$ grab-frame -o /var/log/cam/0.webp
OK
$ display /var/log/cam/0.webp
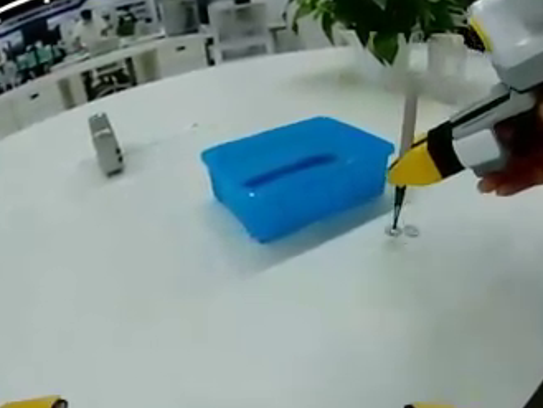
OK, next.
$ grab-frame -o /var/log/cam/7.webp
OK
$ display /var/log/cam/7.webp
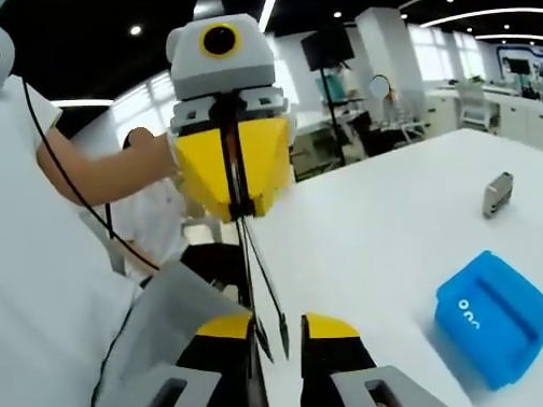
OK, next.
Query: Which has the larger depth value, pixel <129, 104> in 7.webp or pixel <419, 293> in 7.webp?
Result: My answer is pixel <129, 104> in 7.webp.
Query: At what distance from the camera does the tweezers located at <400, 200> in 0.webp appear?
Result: It's 27.9 centimeters away.
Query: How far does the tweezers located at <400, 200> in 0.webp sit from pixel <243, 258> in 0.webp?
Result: Roughly 14.2 centimeters in a straight line.
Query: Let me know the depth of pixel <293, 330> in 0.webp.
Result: It's roughly 22.9 centimeters from the lens.
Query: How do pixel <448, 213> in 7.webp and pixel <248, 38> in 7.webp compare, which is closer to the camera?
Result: Pixel <248, 38> in 7.webp, by the look of it.
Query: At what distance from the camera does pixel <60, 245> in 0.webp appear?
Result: I'd say 33.6 centimeters.
